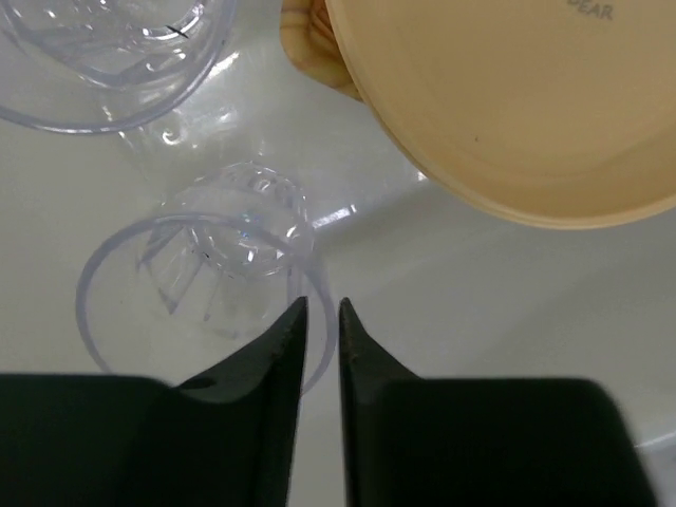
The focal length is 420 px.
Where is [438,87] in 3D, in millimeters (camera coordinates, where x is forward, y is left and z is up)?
(156, -38, 64)

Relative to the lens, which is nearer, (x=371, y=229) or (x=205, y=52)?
(x=205, y=52)

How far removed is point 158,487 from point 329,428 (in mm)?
291

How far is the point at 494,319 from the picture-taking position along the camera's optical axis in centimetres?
27.6

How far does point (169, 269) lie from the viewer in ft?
0.737

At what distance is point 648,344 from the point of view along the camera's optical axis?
1.013ft

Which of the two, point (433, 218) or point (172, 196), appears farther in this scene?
point (433, 218)

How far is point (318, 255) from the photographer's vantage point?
23.3 cm

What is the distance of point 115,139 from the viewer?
0.607 ft

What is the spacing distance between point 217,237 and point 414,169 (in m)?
0.109

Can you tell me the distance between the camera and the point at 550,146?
0.170 m

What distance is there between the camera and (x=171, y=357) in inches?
10.01

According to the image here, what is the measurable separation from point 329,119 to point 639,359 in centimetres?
30.1

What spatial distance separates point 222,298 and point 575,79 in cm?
20.1

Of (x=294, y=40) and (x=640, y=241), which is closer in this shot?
(x=294, y=40)

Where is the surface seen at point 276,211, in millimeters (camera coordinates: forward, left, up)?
(216, 32, 24)

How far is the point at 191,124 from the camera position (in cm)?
19.0

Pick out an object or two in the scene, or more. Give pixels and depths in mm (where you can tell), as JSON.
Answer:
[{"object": "yellow plates", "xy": [507, 95], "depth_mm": 162}, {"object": "clear glass cup", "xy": [210, 269]}, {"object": "plastic bin", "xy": [496, 317], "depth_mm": 275}]
